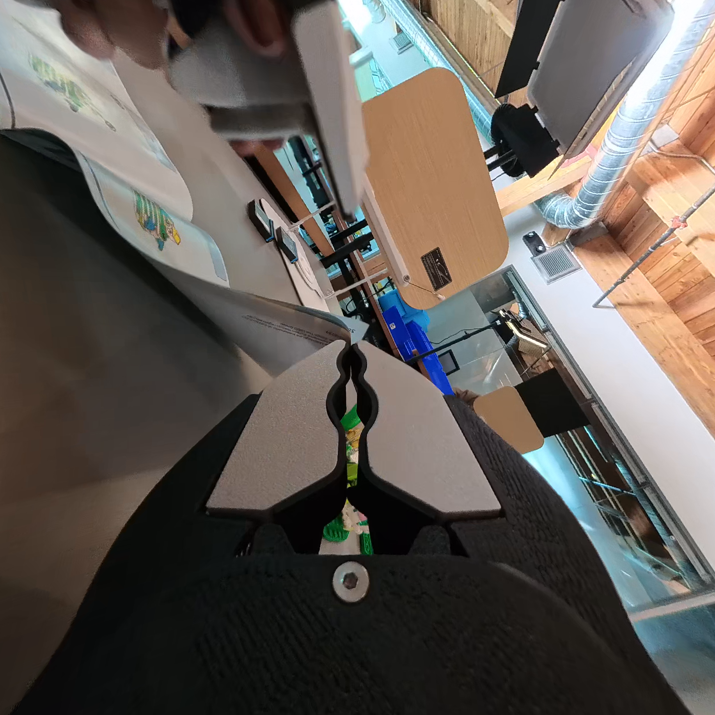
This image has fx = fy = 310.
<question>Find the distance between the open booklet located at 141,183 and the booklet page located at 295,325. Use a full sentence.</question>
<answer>The vector from the open booklet located at 141,183 to the booklet page located at 295,325 has a length of 0.16 m.</answer>
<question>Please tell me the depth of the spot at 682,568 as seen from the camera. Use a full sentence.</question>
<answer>Along the camera's viewing axis, the spot at 682,568 is 3.00 m out.</answer>
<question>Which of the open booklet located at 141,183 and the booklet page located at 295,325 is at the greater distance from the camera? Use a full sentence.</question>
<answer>Of the pair the open booklet located at 141,183 and the booklet page located at 295,325, the one farther out is the open booklet.</answer>
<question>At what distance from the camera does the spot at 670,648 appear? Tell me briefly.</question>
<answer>The camera depth at the spot at 670,648 is 3.24 m.</answer>
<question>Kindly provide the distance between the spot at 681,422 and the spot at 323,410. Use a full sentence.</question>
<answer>The distance of the spot at 681,422 from the spot at 323,410 is about 4.51 m.</answer>
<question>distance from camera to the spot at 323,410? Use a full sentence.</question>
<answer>Seen from the camera, the spot at 323,410 lies at a depth of 0.09 m.</answer>
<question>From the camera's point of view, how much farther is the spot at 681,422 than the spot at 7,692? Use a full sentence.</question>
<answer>The spot at 681,422 is farther from the camera than the spot at 7,692 by 3.10 m.</answer>
